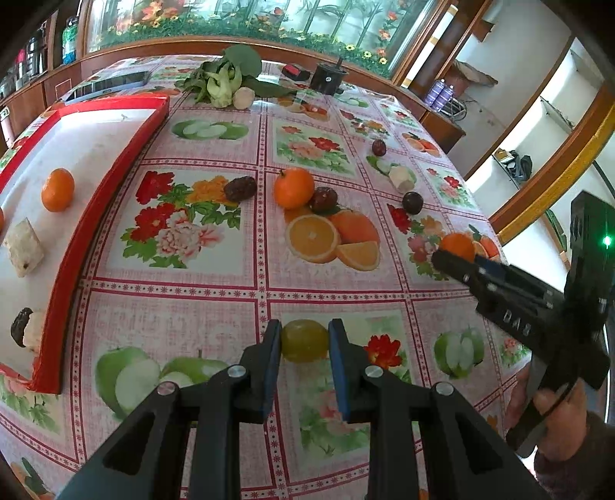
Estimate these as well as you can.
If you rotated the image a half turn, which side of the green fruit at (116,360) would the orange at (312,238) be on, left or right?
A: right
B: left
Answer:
B
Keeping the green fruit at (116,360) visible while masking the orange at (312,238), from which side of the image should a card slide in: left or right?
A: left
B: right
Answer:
B
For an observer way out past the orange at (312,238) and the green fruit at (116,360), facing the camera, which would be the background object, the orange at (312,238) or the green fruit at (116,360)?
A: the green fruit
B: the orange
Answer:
A
